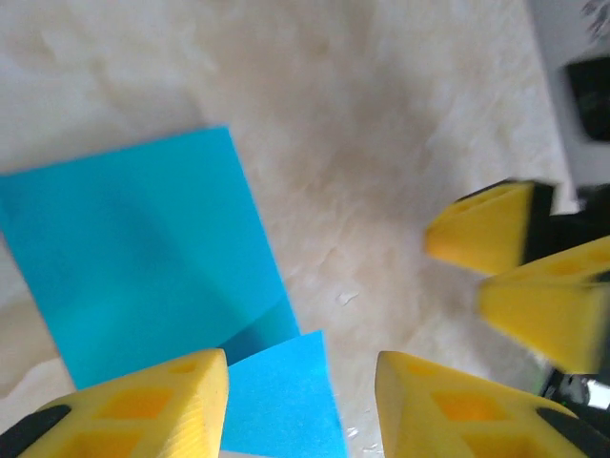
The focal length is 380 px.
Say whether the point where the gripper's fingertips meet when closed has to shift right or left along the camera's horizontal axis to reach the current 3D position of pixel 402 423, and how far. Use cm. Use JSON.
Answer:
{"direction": "right", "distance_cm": 2.0}

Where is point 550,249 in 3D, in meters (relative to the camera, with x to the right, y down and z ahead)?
(0.142, 0.010, 0.210)

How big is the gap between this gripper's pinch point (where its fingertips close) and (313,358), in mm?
114

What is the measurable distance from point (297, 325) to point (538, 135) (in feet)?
1.336

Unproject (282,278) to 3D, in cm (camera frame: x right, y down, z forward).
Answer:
(-0.8, 2.4, 19.7)

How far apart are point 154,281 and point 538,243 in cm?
20.3

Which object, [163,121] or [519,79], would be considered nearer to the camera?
[163,121]

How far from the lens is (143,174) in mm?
158

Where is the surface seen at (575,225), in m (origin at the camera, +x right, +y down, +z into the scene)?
(0.149, -0.004, 0.200)

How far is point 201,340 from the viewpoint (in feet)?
0.545

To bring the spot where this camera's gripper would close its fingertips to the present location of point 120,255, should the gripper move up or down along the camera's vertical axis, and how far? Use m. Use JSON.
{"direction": "up", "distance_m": 0.025}

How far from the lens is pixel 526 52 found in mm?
441

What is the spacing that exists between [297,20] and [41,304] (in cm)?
19.8

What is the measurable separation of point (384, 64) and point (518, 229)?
0.147 m

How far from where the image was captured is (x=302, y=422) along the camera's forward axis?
0.194 m

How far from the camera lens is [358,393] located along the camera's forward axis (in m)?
0.223

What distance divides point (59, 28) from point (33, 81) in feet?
0.082

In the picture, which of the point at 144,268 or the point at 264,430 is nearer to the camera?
the point at 144,268

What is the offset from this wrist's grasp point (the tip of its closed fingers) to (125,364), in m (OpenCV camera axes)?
(-0.069, 0.018, 0.053)

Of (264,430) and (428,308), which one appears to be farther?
(428,308)

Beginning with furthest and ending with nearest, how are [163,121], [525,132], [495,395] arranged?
[525,132]
[163,121]
[495,395]

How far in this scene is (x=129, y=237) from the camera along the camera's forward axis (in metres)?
0.152

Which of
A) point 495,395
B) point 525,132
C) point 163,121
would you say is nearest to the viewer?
point 495,395

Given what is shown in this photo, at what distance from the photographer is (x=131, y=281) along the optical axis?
0.495 feet

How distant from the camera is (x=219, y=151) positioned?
18.1cm

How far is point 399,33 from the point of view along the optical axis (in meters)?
0.283

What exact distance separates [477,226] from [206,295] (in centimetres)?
15.0
